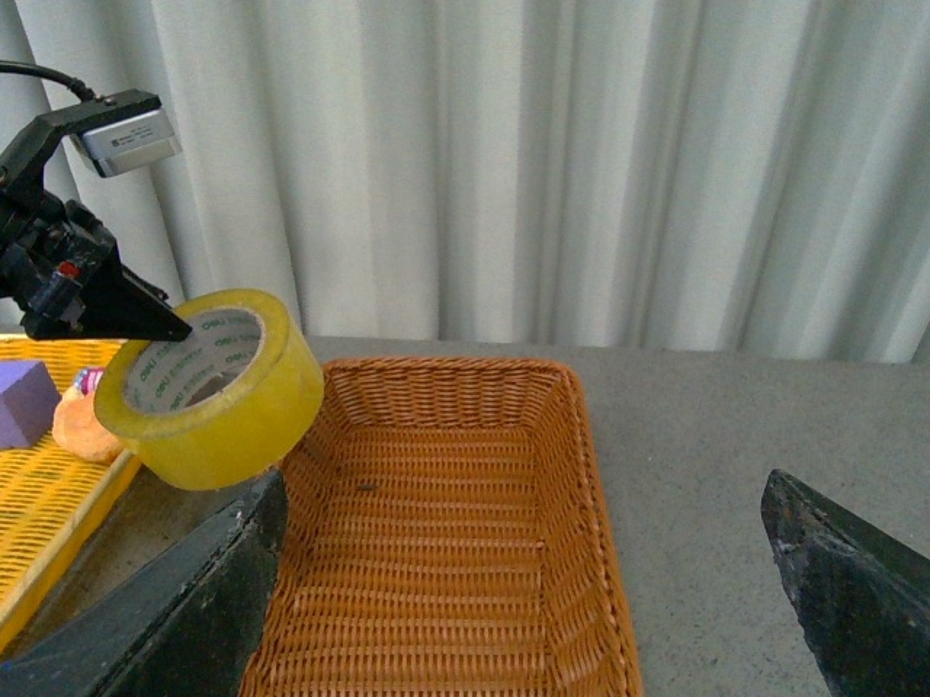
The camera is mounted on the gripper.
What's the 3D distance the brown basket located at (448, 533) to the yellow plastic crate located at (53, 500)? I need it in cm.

33.2

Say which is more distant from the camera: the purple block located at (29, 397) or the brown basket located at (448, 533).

purple block

